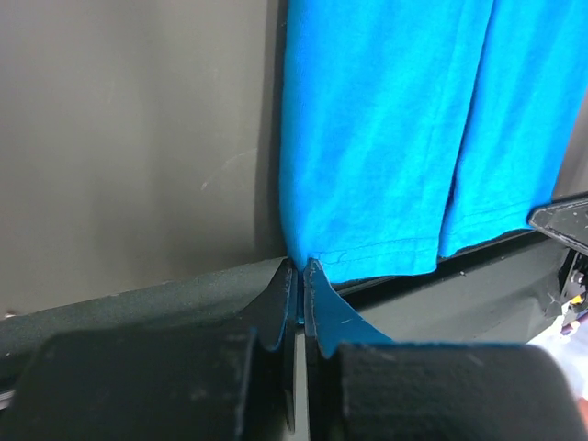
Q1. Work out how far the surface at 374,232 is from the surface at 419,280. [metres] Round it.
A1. 0.07 m

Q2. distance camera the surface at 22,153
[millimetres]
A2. 86 mm

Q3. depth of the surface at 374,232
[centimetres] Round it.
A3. 17 cm

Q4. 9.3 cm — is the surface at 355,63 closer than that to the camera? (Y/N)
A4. N

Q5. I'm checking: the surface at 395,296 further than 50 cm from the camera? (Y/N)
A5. N

